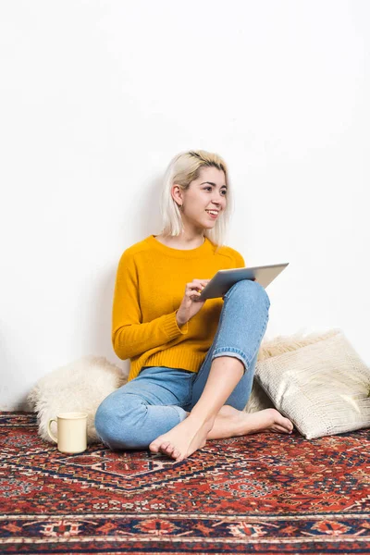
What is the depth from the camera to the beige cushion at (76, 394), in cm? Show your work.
Edge pixels: (35, 383), (124, 383)
Physical span parallel to the image plane ≈ 28.0 cm
Span in the image = 124 - 35 = 89 px
Focal length ≈ 670 px
Depth = focal length × physical span / span in the image = 670 × 28.0 / 89 = 210.8 cm
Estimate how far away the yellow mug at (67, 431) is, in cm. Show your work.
Edge pixels: (68, 412), (68, 454)
Physical span parallel to the image plane ≈ 10.8 cm
Span in the image = 454 - 412 = 42 px
Depth = focal length × physical span / span in the image = 670 × 10.8 / 42 = 172.3 cm
